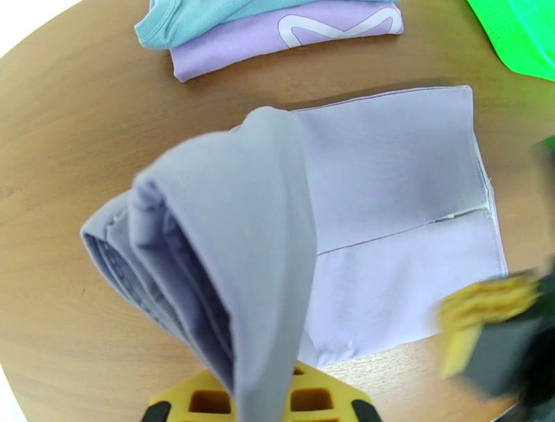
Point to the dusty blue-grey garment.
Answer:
(267, 201)

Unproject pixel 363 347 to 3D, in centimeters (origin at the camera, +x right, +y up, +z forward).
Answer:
(9.1, -11.7, 23.8)

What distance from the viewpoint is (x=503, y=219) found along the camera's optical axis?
235 mm

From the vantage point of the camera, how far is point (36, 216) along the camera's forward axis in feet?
0.837

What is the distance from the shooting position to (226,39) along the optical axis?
0.700ft

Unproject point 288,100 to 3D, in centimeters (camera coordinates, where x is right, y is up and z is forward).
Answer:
(2.1, 10.5, 24.4)

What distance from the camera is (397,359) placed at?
0.239 meters

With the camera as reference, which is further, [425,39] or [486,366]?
[425,39]

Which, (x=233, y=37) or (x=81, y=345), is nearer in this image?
(x=233, y=37)

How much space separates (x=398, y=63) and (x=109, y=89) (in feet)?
0.986

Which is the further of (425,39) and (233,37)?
(425,39)

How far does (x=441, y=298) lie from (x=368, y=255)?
0.093 m

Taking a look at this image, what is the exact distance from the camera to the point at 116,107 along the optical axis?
0.822ft

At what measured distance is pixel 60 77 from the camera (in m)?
0.254

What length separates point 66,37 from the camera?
255 millimetres

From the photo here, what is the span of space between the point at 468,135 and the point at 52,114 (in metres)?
0.464

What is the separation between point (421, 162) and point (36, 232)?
0.414 metres

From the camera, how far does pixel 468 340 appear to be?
0.104 metres
